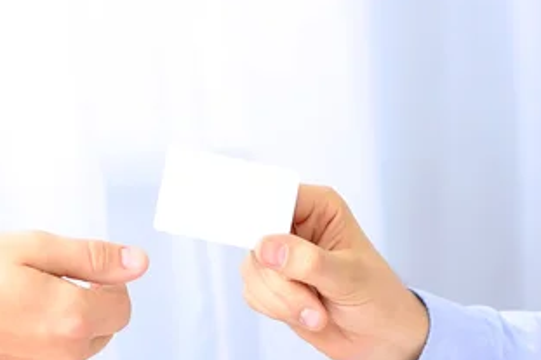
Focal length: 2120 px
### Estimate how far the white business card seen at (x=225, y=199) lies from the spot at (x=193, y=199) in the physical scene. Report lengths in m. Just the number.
0.022

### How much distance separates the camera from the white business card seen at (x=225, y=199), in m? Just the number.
1.304

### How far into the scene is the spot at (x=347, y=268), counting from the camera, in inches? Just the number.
55.1

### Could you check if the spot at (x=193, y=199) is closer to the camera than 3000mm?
yep

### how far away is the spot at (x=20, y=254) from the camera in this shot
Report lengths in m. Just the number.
1.265

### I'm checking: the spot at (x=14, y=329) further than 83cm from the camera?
yep

